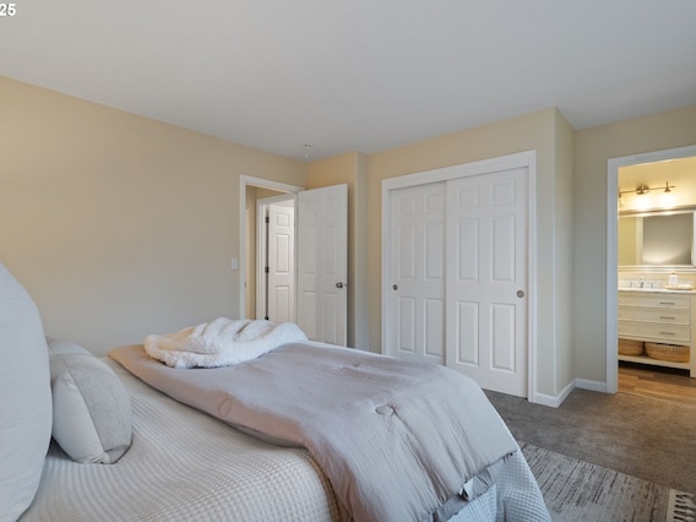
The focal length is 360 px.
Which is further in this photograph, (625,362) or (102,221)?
(625,362)

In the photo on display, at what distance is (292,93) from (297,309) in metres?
2.60

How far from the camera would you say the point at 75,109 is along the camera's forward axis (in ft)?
9.20

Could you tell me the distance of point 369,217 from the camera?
426cm

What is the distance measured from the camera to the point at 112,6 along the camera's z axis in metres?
1.85

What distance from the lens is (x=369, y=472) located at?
2.96 ft

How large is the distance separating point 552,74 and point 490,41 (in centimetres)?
67

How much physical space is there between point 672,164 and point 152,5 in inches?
207

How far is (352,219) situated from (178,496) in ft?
11.7

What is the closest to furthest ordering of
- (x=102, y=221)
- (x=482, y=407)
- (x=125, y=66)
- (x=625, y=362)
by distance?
1. (x=482, y=407)
2. (x=125, y=66)
3. (x=102, y=221)
4. (x=625, y=362)

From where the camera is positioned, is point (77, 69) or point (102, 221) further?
point (102, 221)

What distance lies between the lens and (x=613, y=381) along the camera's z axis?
3.25m

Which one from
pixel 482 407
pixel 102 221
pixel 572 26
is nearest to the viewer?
pixel 482 407

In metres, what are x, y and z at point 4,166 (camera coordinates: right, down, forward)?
(-2.34, -0.65, 2.50)

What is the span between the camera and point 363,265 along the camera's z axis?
166 inches

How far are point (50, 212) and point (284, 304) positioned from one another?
322cm

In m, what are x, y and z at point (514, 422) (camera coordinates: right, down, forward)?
(1.21, 1.18, 2.64)

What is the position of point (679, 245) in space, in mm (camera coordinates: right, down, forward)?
(3856, -178, 4183)

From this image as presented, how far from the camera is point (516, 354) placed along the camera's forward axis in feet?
10.4

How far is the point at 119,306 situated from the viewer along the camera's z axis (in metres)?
3.00

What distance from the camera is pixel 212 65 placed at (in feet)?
7.80

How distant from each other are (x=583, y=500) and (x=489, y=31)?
2.49m
